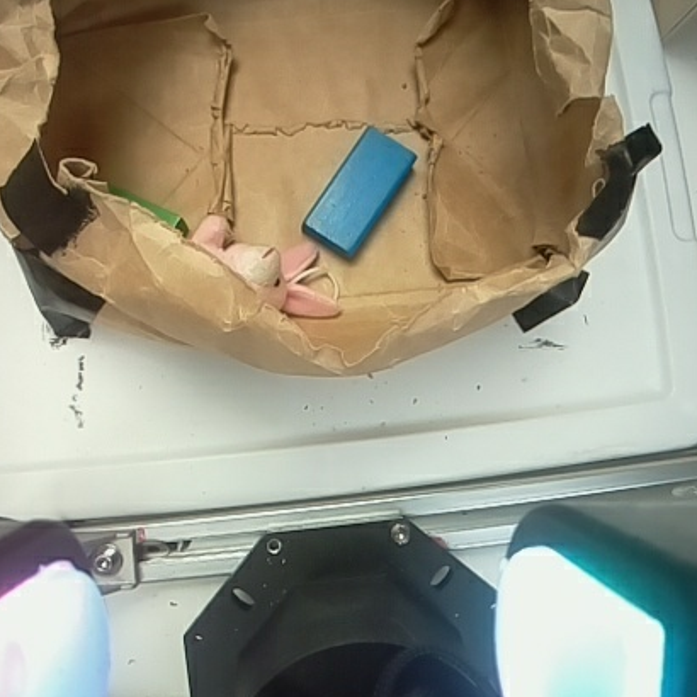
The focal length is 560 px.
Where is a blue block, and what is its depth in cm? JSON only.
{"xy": [361, 191], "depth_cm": 27.5}
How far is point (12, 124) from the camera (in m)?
0.168
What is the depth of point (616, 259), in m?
0.282
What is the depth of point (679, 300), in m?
0.278
